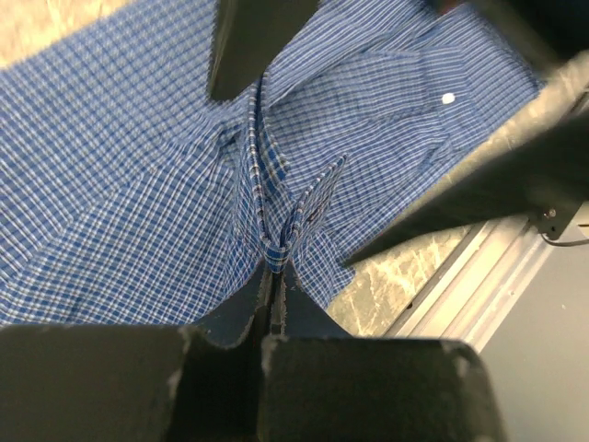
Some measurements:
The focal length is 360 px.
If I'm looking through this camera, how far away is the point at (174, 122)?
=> Roughly 0.284 m from the viewpoint.
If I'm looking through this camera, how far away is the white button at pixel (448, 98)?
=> Roughly 0.393 m from the viewpoint.
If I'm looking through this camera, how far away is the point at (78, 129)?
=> Roughly 0.264 m from the viewpoint.
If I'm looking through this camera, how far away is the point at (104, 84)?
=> Roughly 0.274 m from the viewpoint.
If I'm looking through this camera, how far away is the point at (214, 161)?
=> Roughly 0.286 m from the viewpoint.
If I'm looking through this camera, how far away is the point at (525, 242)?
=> Roughly 0.415 m from the viewpoint.
